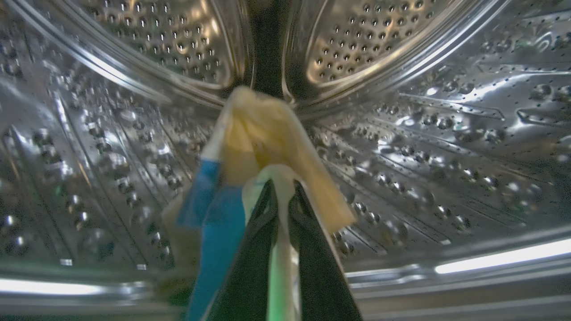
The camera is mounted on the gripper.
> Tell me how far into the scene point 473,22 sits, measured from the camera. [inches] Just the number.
7.8
